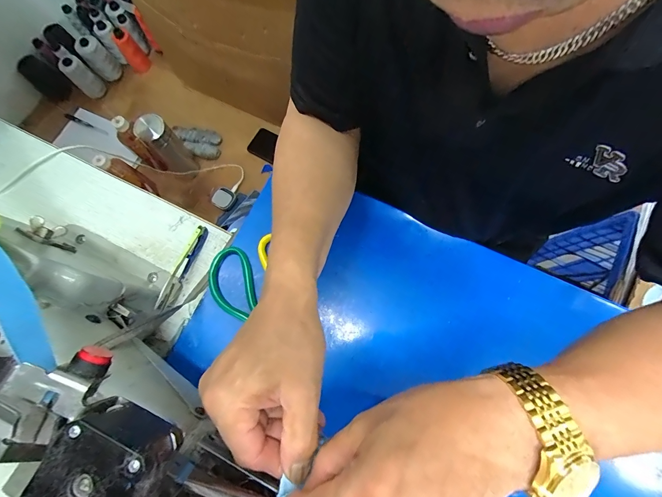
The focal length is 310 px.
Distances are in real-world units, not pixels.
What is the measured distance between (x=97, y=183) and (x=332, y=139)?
501 millimetres

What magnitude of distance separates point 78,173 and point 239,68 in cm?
50.0

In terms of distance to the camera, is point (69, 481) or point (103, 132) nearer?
point (69, 481)

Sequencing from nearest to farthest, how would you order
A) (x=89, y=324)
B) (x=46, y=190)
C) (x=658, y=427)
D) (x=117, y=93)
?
(x=658, y=427) → (x=89, y=324) → (x=46, y=190) → (x=117, y=93)

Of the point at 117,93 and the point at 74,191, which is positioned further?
the point at 117,93

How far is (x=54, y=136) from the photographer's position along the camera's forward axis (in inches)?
36.22

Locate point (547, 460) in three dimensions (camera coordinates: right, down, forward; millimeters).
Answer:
(108, 105, 155)

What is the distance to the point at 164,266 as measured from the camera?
0.419m

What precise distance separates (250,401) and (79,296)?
19.4 cm

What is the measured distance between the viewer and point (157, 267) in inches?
16.35

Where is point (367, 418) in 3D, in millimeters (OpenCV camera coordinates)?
(22, 101, 185)

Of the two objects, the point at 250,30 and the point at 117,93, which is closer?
the point at 250,30

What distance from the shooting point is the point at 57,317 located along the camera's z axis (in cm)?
25.7

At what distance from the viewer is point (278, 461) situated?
0.669 ft

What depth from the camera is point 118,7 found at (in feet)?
2.752

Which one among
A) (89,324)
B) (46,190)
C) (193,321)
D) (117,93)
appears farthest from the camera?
(117,93)

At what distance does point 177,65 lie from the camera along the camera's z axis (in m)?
0.805

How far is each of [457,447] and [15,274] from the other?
1.052ft

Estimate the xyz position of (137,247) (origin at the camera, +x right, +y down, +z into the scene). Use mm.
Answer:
(-264, -1, 425)

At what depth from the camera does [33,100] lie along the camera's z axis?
80.4 centimetres

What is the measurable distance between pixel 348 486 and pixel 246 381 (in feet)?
0.270

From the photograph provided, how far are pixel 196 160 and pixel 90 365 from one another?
80.6 cm

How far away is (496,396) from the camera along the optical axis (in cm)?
17.2
